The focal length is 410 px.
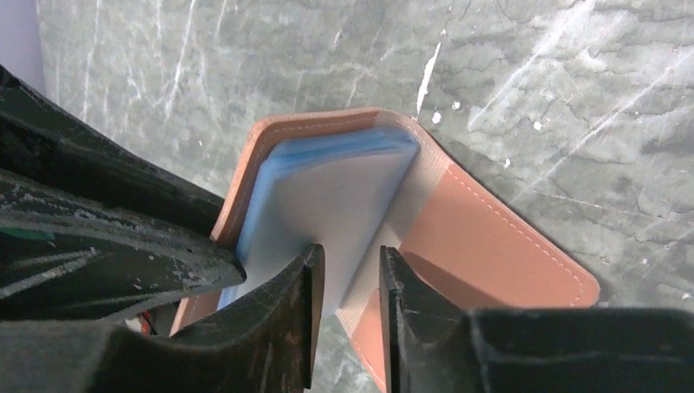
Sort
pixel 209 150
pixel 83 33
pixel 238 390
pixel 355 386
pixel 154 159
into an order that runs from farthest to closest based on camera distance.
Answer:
pixel 83 33 > pixel 154 159 > pixel 209 150 > pixel 355 386 > pixel 238 390

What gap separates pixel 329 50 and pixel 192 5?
0.120 meters

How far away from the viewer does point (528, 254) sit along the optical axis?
131 millimetres

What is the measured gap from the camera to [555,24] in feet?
0.379

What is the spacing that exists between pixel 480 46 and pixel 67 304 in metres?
0.151

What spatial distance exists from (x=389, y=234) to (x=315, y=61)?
8.4 cm

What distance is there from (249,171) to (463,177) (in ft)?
0.245

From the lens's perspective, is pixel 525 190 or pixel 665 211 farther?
pixel 525 190

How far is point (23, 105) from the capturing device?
11.5 centimetres

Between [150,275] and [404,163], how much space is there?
0.302ft

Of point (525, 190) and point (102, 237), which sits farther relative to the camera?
point (525, 190)

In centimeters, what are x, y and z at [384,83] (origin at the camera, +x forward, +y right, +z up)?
(16.1, 1.5, 4.4)

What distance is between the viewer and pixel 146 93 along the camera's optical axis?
0.313 metres

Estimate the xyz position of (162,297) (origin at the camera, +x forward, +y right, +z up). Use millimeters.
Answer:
(125, -55, -30)

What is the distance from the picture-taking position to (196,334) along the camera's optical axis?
0.238 feet

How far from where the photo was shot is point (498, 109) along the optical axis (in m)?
0.131

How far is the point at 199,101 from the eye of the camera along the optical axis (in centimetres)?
26.1

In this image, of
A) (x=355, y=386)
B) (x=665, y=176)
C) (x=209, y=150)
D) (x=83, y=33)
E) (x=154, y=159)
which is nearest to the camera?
(x=665, y=176)

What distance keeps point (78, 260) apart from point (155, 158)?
22.9 centimetres

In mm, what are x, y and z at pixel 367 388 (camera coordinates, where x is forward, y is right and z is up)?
(200, 10, -94)

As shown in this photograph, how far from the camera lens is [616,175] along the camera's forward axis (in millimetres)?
111

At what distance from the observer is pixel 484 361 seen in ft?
0.108
